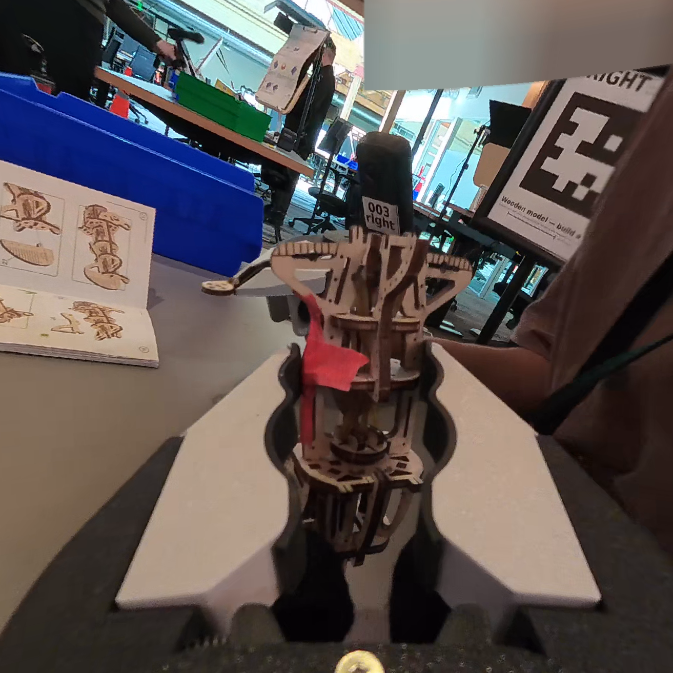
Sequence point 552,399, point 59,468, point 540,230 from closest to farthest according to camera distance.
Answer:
point 59,468 → point 552,399 → point 540,230

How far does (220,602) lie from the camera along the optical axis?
0.06m

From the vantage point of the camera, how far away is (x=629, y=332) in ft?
0.96

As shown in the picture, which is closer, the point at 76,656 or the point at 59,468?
the point at 76,656

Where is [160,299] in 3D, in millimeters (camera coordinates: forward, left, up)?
(405, 161, 30)

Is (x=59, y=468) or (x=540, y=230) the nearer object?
(x=59, y=468)

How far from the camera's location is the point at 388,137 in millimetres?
340

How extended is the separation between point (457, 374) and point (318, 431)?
49 millimetres

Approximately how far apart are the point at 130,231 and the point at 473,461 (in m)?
0.37

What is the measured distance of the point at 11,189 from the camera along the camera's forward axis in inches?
13.15

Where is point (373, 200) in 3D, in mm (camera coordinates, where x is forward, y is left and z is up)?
(374, -34, 113)

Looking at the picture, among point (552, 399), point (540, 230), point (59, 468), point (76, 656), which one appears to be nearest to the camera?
point (76, 656)

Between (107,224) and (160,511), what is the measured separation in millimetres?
349

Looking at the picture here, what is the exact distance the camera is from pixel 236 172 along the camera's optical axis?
0.67 m

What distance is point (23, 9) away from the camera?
1489 mm

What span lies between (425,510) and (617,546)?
0.107 ft

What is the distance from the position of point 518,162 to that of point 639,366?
57.9 cm

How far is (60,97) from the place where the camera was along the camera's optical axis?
595 mm

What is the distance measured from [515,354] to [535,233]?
0.40 metres

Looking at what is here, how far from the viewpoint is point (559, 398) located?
0.32 meters

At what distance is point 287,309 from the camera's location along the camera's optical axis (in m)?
0.36

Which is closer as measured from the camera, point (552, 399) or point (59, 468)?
point (59, 468)

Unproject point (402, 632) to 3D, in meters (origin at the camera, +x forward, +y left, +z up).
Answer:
(0.176, -0.031, -0.140)
